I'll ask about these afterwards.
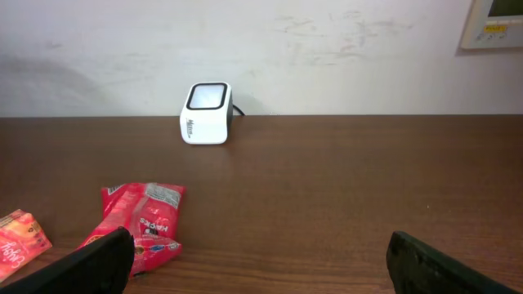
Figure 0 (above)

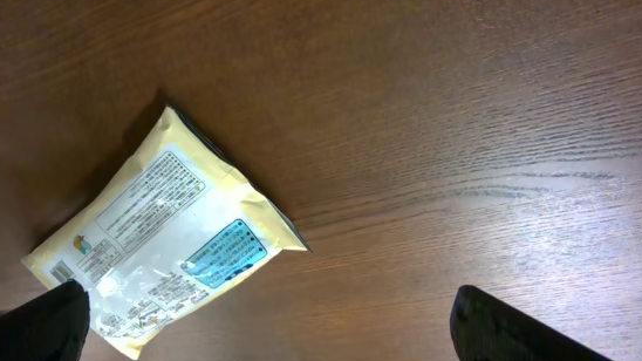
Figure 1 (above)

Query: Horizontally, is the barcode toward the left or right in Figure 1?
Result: left
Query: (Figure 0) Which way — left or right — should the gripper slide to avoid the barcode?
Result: right
